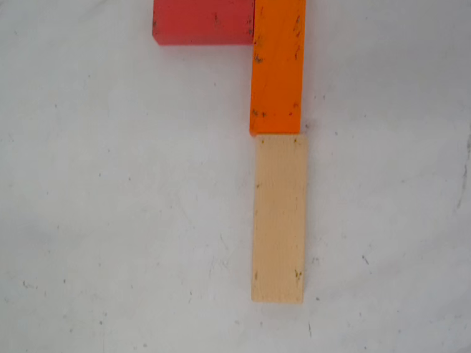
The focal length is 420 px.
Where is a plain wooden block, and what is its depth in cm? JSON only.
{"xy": [280, 219], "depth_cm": 23.7}
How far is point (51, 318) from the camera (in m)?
0.27
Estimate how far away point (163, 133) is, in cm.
26.3
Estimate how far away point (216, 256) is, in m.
0.26
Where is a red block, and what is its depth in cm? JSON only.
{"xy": [203, 15], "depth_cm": 24.7}
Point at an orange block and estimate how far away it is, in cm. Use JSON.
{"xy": [280, 47], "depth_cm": 24.0}
